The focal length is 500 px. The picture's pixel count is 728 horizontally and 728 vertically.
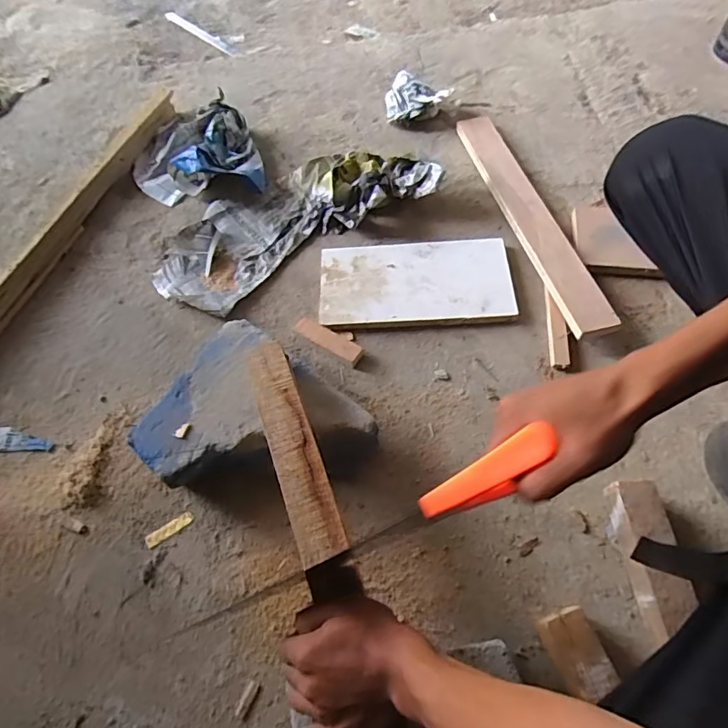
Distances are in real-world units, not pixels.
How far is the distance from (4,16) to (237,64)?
0.65 meters

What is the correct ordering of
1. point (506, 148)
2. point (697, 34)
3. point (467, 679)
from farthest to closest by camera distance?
point (697, 34)
point (506, 148)
point (467, 679)

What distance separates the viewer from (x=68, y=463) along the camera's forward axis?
0.62 metres

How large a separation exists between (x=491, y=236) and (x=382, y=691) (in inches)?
23.98

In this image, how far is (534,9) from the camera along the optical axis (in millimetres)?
1115

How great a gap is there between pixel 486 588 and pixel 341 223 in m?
0.55

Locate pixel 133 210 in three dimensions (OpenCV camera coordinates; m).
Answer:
(-0.381, -0.255, 0.826)

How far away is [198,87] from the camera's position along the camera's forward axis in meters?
0.97

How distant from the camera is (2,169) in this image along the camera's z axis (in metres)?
0.89

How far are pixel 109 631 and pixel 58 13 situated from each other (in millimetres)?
1361

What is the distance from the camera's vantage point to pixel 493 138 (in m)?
0.85

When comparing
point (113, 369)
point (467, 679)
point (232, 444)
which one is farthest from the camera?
point (113, 369)

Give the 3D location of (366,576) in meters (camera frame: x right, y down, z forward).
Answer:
(0.003, 0.235, 0.551)

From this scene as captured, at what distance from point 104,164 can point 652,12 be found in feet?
3.63

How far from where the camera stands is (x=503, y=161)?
0.81 m

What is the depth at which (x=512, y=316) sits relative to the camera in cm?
68.3

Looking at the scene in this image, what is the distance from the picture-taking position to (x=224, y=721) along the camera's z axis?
49.4 cm

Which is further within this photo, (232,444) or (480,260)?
(480,260)

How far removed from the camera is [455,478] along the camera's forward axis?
33.2cm

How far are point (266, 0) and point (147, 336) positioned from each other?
0.94 m

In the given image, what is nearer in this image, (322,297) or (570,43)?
(322,297)

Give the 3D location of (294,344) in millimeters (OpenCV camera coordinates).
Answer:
(-97, -28, 692)

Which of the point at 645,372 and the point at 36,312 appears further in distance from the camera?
the point at 36,312
